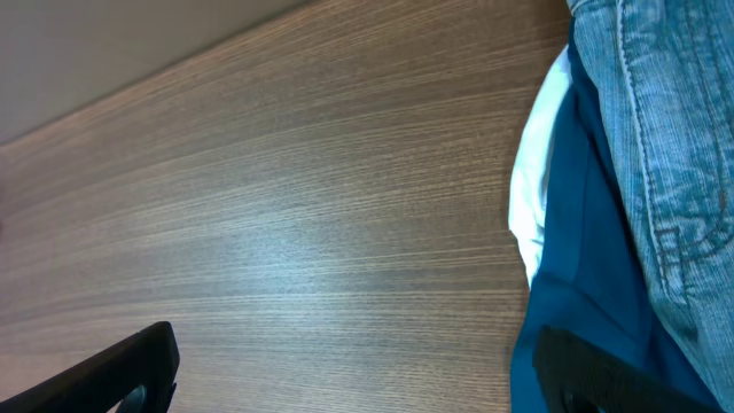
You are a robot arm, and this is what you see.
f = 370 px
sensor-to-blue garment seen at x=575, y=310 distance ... 0.192 m.
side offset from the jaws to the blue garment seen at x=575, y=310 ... 0.110 m right.
